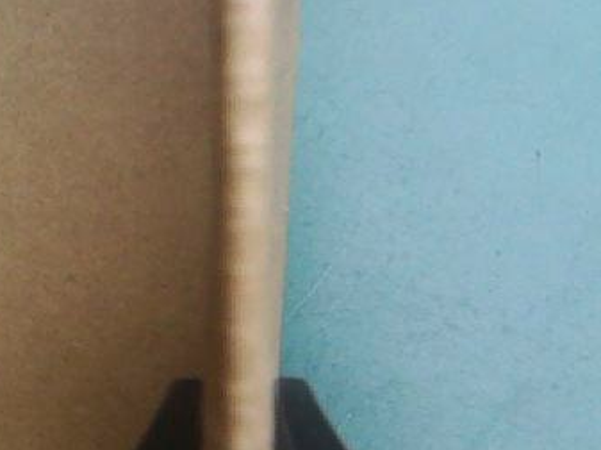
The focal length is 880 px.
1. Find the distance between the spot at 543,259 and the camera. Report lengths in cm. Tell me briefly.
Estimated at 34.9 cm.
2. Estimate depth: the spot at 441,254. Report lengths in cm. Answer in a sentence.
I'd estimate 34.8 cm.
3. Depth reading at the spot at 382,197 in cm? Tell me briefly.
Approximately 35.1 cm.
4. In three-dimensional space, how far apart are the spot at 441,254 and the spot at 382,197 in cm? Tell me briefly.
Roughly 3.2 cm.
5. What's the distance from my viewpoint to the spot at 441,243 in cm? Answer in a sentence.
The camera is 34.8 cm from the spot at 441,243.
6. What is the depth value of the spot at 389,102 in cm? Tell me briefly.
35.7 cm.
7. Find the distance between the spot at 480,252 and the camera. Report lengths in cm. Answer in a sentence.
It's roughly 34.8 cm from the lens.
